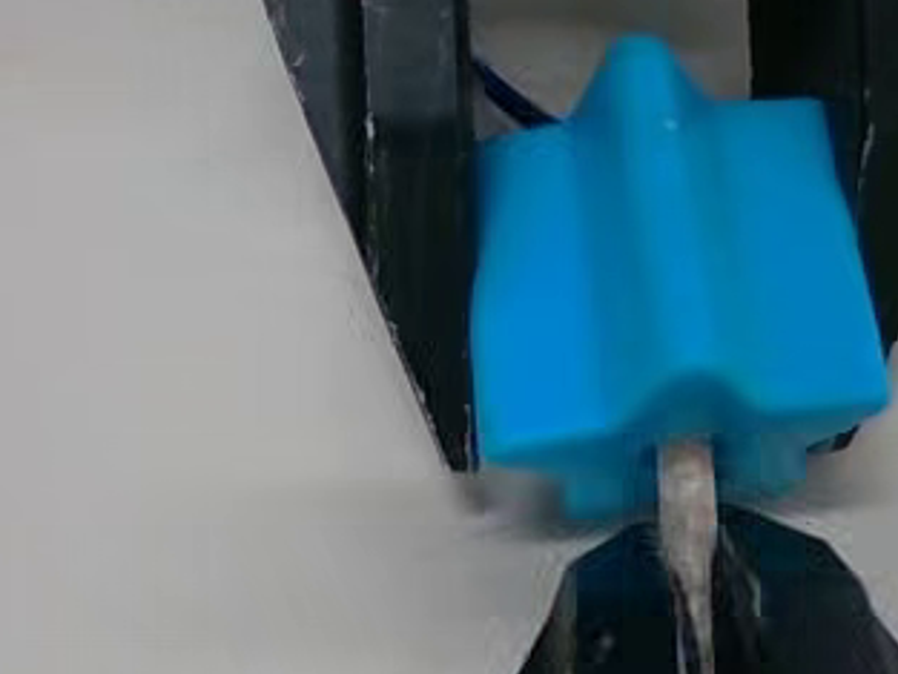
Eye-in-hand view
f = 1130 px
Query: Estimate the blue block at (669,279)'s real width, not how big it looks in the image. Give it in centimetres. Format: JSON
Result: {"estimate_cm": 3.1}
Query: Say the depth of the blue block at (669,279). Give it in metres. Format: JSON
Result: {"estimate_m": 0.085}
